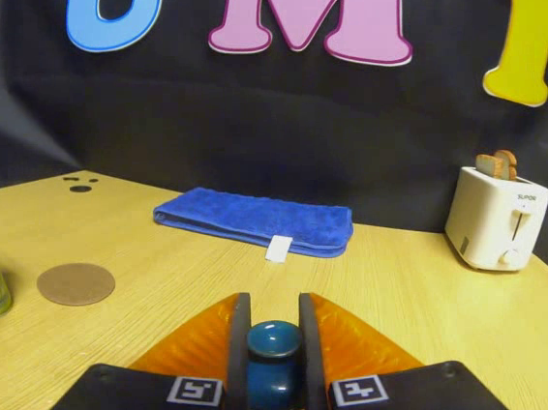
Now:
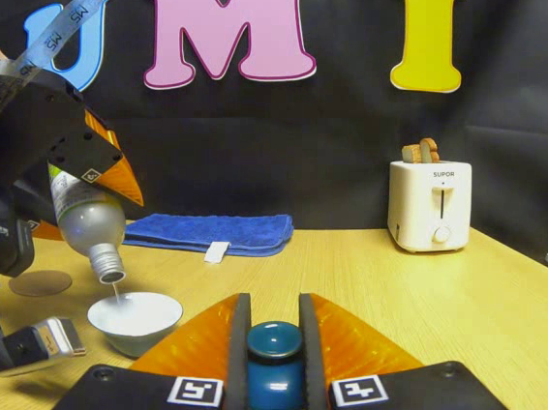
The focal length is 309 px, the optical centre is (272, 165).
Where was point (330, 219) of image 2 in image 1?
[390, 217]
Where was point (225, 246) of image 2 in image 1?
[287, 241]
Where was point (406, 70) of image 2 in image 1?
[499, 76]
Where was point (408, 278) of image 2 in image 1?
[469, 295]
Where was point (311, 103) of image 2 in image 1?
[396, 94]
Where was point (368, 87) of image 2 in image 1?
[458, 87]
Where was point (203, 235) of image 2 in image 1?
[261, 225]
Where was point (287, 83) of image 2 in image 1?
[376, 68]
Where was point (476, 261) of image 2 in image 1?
[532, 285]
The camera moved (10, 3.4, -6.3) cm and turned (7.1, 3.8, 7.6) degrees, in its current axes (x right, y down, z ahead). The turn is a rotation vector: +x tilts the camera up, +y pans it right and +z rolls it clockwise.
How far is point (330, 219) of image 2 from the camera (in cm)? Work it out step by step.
In image 1: (390, 217)
Lens distortion: too large to triangulate
Depth: about 69.4 cm
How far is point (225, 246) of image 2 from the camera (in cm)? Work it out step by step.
In image 1: (287, 241)
Lens distortion: too large to triangulate
Depth: about 53.8 cm
